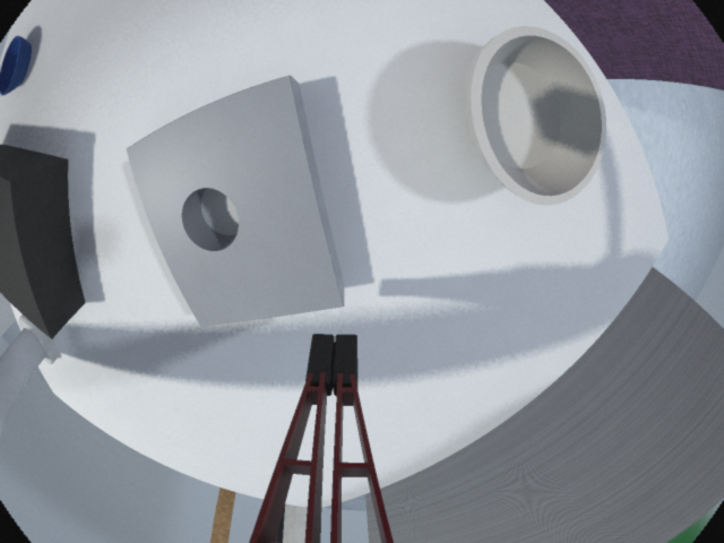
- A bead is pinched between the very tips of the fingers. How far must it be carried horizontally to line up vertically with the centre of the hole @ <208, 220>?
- 8.1 cm
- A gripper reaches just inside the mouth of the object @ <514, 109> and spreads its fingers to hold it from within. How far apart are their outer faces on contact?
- 7.6 cm
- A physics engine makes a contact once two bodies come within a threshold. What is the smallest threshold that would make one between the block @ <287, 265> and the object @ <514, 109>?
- 6.7 cm
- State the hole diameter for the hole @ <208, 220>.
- 3.2 cm
